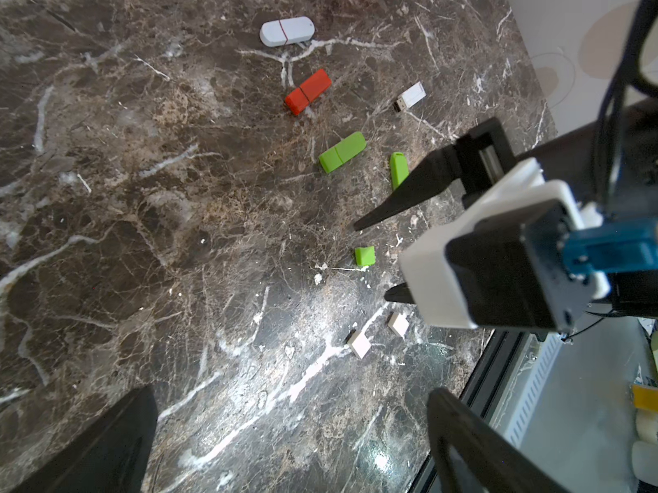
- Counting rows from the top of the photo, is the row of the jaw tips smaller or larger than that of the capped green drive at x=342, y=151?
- The row number is larger for the jaw tips.
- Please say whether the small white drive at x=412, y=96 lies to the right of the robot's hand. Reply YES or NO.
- YES
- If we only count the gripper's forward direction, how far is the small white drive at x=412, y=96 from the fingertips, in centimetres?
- 30.4 cm ahead.
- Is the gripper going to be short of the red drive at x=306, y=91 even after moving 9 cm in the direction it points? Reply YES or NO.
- YES
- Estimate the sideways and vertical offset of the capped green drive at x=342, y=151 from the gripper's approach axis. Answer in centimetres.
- The alignment correction needed for the capped green drive at x=342, y=151 in the end effector's frame is 5.2 cm right and 4.4 cm up.
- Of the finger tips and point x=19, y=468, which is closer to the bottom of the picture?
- Point x=19, y=468 is closer to the bottom edge than the finger tips.
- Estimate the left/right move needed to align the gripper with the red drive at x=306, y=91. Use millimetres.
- For the red drive at x=306, y=91: 17 mm right.
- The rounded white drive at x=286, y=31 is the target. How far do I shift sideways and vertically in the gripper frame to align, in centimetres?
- Move the gripper 0.1 cm left and 13.8 cm up.
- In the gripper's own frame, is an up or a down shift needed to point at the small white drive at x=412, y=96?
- In the gripper's own frame, pointing straight at the small white drive at x=412, y=96 requires the gripper to move up.
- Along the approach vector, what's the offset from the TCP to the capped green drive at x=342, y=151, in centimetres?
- 21.3 cm in the pointing direction.
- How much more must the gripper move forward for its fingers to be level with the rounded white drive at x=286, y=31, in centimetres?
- About 24.5 cm, forward only.
